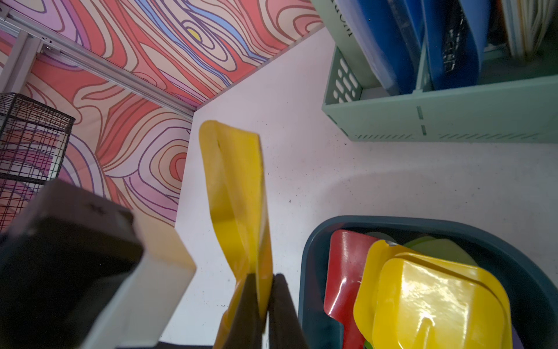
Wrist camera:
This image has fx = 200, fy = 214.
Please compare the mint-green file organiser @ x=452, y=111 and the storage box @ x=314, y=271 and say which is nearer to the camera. mint-green file organiser
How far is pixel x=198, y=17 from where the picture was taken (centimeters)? 40.9
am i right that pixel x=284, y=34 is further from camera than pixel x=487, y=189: Yes
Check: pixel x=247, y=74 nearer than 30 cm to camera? No
